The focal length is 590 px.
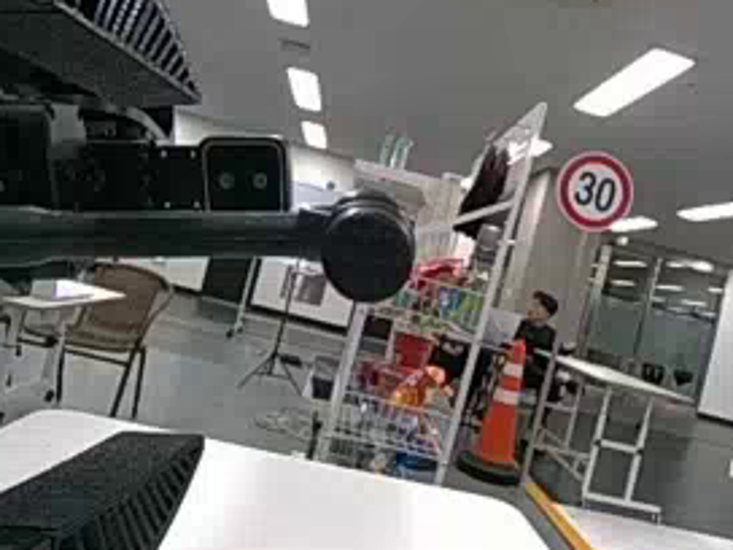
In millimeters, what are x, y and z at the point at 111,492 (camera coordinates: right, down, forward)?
(-60, 51, 144)

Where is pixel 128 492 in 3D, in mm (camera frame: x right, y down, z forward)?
(-57, 52, 146)

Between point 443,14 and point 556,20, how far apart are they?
691 millimetres

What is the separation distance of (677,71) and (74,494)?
3.960m

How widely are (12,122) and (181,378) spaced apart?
393.4cm

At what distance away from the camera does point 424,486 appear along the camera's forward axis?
746 mm

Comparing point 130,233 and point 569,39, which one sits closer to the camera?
point 130,233

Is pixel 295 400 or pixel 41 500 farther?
pixel 295 400

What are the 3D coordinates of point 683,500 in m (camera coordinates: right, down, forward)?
(2.045, 1.458, 3.624)

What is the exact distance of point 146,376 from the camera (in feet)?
12.773

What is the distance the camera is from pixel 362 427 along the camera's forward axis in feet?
4.471

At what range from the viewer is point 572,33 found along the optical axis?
3384 mm

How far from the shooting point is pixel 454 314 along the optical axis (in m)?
1.272

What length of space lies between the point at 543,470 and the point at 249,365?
2437 millimetres

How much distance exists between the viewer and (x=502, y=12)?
3.348 meters

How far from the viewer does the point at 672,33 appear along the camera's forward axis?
310.0 centimetres

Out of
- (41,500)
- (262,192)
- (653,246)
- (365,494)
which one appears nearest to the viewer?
(41,500)

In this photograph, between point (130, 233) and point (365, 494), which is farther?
point (365, 494)

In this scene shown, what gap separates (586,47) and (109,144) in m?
3.773

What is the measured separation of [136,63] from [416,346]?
5.298 ft

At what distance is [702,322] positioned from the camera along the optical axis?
20.867ft

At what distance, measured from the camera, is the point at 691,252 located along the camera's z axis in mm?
6469

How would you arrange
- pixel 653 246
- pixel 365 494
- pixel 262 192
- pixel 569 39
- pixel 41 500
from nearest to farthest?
1. pixel 41 500
2. pixel 262 192
3. pixel 365 494
4. pixel 569 39
5. pixel 653 246
